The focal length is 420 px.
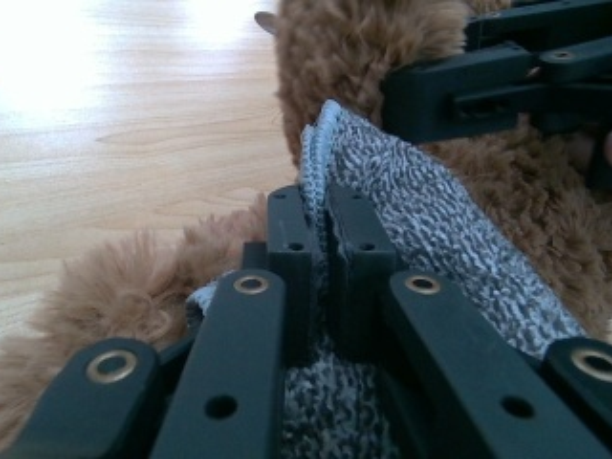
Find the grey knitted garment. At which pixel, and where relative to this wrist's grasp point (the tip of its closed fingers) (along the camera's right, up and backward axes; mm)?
(444,230), offset (35, -5, 2)

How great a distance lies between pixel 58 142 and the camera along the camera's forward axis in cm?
21.1

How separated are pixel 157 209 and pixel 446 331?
17.9 cm

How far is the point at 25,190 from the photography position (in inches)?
7.34

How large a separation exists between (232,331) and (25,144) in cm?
19.8

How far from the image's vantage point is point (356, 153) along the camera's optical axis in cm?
12.2

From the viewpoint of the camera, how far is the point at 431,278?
7.9 cm

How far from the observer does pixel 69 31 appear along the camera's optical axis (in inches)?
10.64

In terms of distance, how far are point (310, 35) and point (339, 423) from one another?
0.413 ft

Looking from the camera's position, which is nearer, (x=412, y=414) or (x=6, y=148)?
(x=412, y=414)

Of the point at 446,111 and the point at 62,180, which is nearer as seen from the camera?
the point at 446,111

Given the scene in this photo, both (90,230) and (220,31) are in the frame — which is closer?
(90,230)

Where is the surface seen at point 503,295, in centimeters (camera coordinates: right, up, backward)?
(4.4, -1.5, -9.5)

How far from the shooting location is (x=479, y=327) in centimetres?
6.6

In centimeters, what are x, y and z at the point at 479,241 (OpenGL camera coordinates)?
(4.3, -0.3, -10.4)

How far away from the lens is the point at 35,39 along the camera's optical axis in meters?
0.25

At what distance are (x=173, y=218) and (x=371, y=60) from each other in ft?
0.41

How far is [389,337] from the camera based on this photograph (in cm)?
8.2
